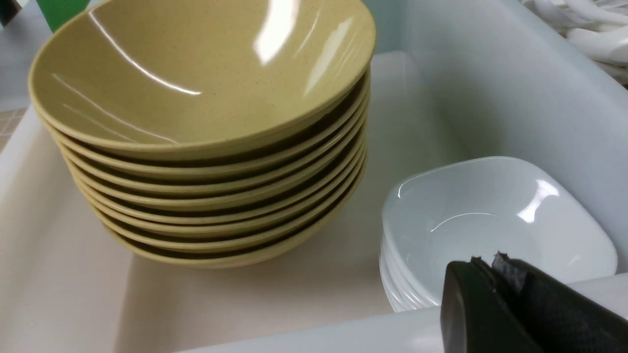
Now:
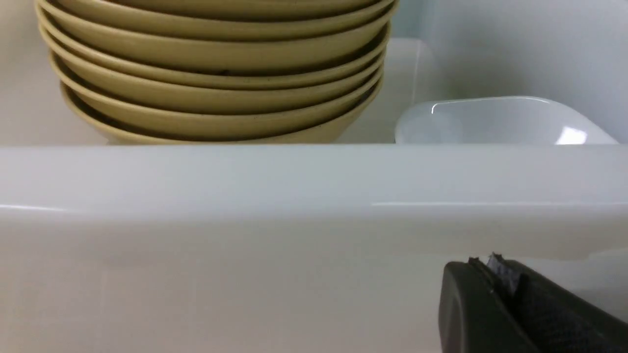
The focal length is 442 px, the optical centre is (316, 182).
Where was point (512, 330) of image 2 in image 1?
on the gripper
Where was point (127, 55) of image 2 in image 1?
[161, 212]
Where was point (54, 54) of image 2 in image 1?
[100, 208]
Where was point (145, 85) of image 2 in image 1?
[178, 232]
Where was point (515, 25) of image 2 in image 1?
[485, 60]
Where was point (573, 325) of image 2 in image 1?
on the gripper
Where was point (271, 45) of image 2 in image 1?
[270, 189]
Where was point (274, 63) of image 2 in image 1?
[275, 197]
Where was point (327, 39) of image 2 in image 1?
[314, 170]
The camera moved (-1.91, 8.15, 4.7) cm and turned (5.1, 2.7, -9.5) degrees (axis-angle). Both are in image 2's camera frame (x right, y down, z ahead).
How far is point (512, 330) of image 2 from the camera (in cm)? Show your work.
Match in image 1: it moves with the camera, so can't triangulate
Depth by eye ≈ 8.1 cm
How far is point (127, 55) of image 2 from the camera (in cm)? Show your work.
Match in image 1: (161, 212)
Lens distortion: small
Corrected for the turn = (161, 212) rotated by (-5.1, -2.7, 9.5) degrees = (130, 224)
Parallax in y = 224 − 55 = 169 px
Pixels from centre = 224 − 182 = 42 px
Depth = (focal length × move down − pixels from centre × move ahead) / parallax = (442 × 8.15 − 42 × 4.7) / 169 = (3602.3 − 197.4) / 169 = 3404.9 / 169 = 20.1 cm
